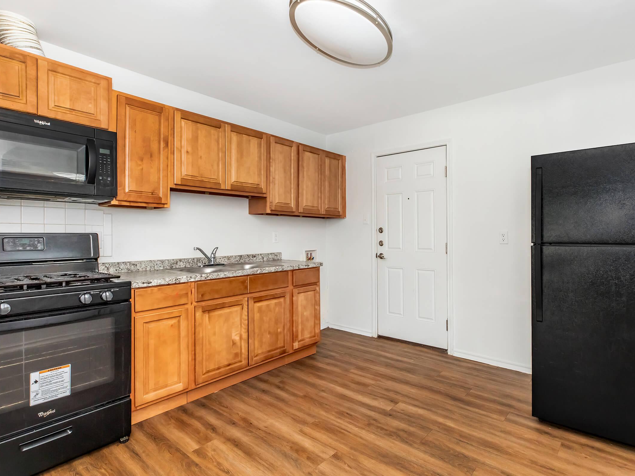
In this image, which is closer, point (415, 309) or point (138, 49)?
point (138, 49)

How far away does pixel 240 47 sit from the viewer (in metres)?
2.48

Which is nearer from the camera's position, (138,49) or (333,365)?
(138,49)

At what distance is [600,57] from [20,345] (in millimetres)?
4069

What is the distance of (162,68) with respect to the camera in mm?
2791

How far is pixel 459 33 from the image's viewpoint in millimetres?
2287

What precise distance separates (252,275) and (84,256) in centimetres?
116

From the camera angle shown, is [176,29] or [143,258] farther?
[143,258]

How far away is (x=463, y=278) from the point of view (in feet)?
11.5

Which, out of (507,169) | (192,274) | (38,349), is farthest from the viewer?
(507,169)

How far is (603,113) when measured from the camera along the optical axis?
276cm

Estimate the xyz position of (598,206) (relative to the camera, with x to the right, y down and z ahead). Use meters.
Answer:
(1.63, -0.18, 2.06)

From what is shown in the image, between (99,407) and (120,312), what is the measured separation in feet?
1.72

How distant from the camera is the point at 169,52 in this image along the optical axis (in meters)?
2.55

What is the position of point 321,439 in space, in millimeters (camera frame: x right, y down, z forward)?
(27, 1192, 2111)

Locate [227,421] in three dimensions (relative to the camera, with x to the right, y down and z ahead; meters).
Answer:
(-0.58, 1.18, 2.31)

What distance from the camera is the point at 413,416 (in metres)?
2.37

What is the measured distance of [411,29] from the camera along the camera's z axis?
223 cm

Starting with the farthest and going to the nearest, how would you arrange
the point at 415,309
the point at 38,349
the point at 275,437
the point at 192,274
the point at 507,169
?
the point at 415,309 → the point at 507,169 → the point at 192,274 → the point at 275,437 → the point at 38,349

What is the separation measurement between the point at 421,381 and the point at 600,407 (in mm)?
1188

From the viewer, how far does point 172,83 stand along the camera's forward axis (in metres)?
3.08

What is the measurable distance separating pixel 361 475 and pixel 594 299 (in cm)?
165

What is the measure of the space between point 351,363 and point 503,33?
284 centimetres
